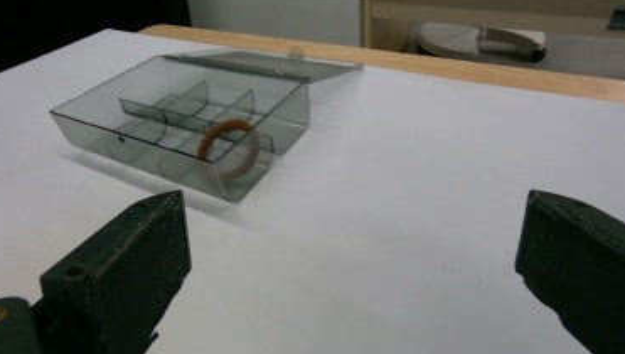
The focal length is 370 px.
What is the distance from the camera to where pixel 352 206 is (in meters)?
0.252

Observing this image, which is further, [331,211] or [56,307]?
[331,211]

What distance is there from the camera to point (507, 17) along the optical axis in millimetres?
1243

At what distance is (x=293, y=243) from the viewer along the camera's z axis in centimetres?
23.2

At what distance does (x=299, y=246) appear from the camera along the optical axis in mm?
229

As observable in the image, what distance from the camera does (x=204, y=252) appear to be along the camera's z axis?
233mm

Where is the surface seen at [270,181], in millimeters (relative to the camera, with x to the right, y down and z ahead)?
(-32, 3, 282)

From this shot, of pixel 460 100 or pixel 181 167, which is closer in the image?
pixel 181 167

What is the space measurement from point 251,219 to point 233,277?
4.6 cm

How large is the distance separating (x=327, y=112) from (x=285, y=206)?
0.422 feet

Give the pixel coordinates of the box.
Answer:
(90, 118)

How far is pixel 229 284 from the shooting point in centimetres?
21.3

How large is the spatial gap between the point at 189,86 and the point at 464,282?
0.320 meters

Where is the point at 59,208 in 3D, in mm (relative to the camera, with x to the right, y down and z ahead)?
(-191, 24, 279)

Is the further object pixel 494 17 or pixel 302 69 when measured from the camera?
pixel 494 17

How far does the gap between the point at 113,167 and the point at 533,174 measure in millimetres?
333

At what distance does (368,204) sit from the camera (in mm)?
252

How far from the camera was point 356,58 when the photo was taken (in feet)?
1.616
